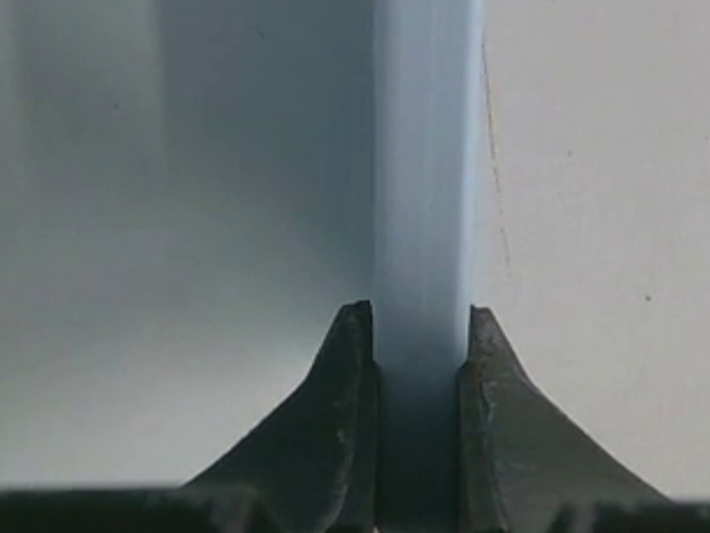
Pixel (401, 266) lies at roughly 109 millimeters from the camera.
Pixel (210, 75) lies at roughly 154 millimeters from the camera.
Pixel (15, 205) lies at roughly 141 millimeters from the camera.
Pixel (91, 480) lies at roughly 159 millimeters from the camera.
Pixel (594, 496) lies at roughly 76 millimeters from the camera.
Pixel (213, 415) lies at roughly 169 millimeters from the camera.
